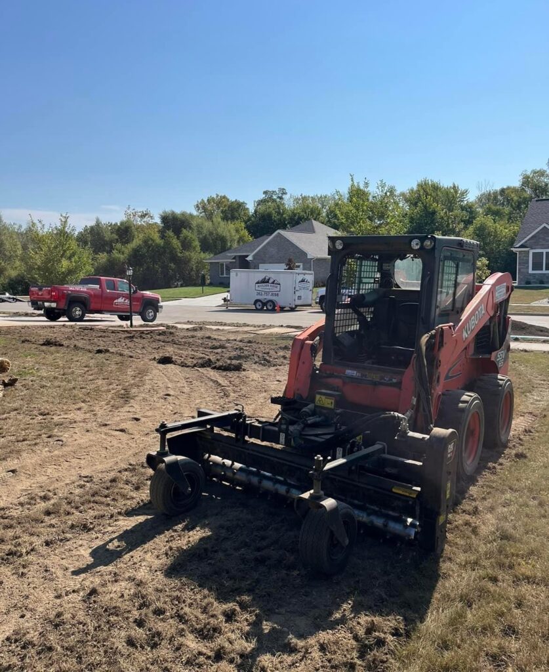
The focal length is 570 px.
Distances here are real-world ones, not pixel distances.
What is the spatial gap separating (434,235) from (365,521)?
9.55 ft

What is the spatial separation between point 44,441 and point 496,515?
208 inches

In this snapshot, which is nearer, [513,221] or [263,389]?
[263,389]

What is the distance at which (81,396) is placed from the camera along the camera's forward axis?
31.5ft

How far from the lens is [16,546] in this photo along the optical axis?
15.1ft

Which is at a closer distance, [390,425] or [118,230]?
[390,425]

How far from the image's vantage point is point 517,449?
721 cm

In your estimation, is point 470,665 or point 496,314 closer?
point 470,665

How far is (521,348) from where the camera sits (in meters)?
17.0

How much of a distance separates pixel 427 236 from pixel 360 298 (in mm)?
1116

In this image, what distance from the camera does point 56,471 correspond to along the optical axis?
20.6 ft

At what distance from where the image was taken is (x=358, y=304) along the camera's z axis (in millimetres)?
6457

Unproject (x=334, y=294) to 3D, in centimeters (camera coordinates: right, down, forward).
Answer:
(67, -46, 638)

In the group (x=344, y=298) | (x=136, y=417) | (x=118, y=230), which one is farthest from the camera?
(x=118, y=230)

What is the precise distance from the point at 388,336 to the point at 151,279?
60.8 m

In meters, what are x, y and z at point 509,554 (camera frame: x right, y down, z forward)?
(1.84, 1.71, 4.50)

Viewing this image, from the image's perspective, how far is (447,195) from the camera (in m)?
57.1

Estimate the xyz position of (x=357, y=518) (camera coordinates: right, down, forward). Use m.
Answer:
(0.66, 1.45, 4.55)

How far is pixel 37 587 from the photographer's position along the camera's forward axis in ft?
13.4

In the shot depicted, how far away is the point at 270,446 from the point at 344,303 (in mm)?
1939

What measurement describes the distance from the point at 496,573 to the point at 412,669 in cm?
133

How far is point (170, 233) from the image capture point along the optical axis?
6481cm

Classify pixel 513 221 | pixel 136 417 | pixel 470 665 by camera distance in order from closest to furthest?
1. pixel 470 665
2. pixel 136 417
3. pixel 513 221
